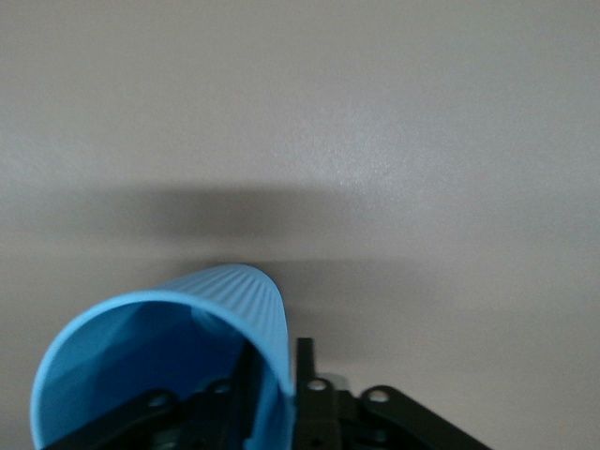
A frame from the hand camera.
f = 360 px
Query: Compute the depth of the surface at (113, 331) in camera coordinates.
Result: 142 mm
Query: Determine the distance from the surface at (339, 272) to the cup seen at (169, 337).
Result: 98 mm
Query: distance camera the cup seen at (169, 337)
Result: 189 mm
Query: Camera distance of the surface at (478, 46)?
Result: 192 mm
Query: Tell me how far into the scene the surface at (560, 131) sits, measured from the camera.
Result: 197 mm
